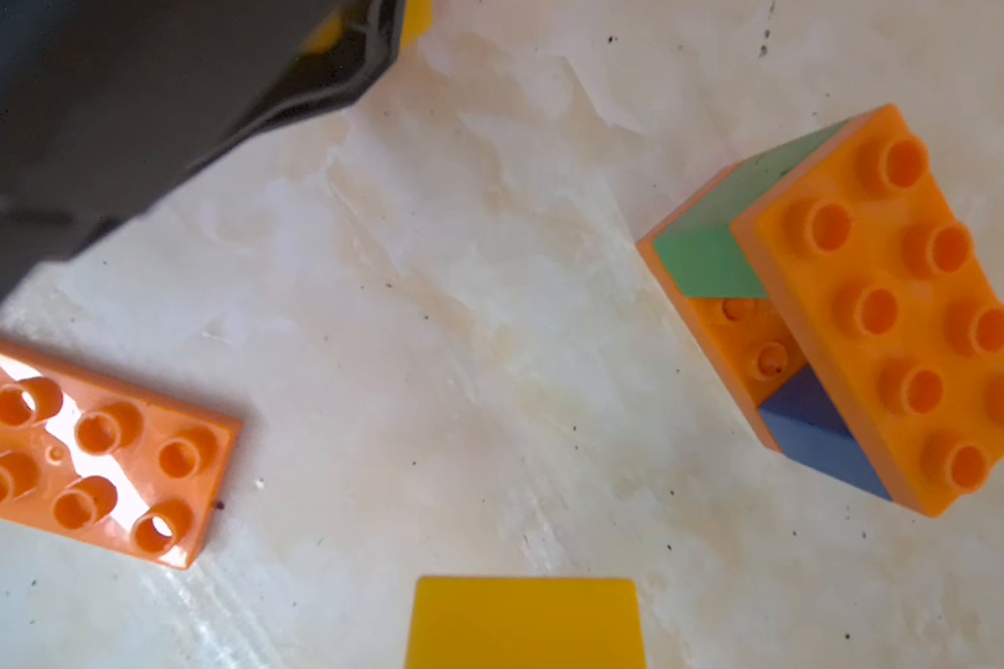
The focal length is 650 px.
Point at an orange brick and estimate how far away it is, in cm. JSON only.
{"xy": [17, 437], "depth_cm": 13.6}
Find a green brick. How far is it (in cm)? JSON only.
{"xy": [709, 274], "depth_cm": 13.9}
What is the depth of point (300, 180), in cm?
14.9
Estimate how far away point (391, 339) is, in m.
0.157
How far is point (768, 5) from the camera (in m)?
0.166
